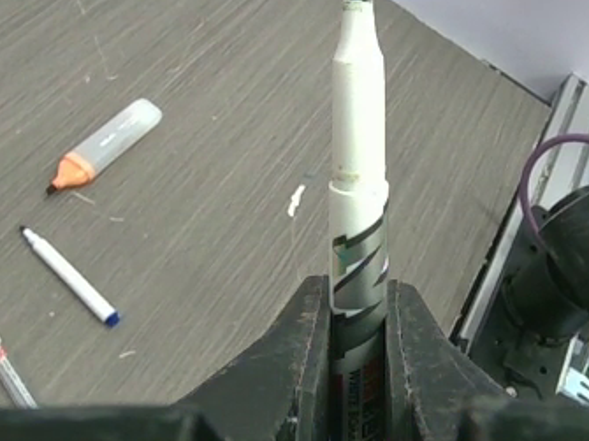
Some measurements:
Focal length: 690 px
the surface at (x=523, y=315) or the smooth white pen at (x=359, y=143) farther away: The surface at (x=523, y=315).
3D dist the smooth white pen at (x=359, y=143) to the surface at (x=294, y=285): 0.385m.
camera range to the surface at (x=173, y=176): 0.507m.
greater camera distance (the surface at (x=21, y=325), the surface at (x=294, y=285)): The surface at (x=294, y=285).
the surface at (x=278, y=180) distance from viewpoint: 0.533m.
distance from camera to the surface at (x=181, y=92): 0.549m.
